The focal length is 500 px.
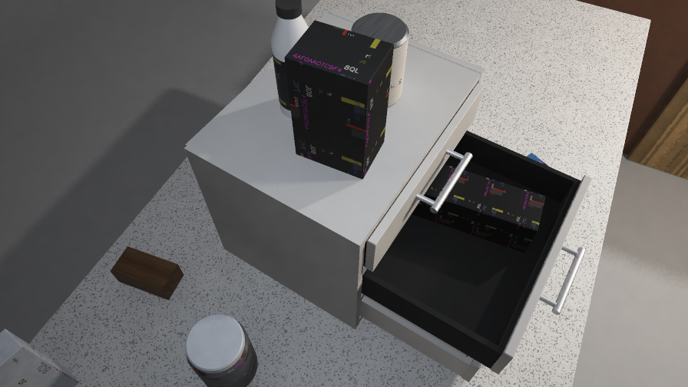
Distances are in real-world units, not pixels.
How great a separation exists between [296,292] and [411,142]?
0.34 m

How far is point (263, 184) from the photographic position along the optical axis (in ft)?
2.08

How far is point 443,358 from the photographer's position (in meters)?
0.74

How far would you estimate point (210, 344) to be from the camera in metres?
0.68

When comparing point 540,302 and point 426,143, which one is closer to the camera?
point 426,143

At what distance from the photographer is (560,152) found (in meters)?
1.02

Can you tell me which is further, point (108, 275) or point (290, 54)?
point (108, 275)

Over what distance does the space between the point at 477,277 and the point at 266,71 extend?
0.44 metres

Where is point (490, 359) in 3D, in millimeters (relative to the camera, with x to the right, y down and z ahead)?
(191, 217, 658)

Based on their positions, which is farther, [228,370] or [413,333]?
[413,333]

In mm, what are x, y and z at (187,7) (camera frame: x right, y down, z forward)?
(-726, -865, 2345)

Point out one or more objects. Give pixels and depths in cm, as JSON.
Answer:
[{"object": "box", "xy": [485, 209], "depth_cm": 74.2}, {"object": "jar", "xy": [221, 352], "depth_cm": 67.0}, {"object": "block", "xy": [147, 272], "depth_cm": 82.3}]

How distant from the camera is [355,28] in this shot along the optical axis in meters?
0.64

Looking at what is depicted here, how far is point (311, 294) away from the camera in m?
0.81

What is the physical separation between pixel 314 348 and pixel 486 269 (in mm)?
294

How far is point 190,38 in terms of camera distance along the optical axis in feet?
7.27

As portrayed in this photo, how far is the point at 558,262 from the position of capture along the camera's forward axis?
882 mm

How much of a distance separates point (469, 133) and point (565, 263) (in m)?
0.29
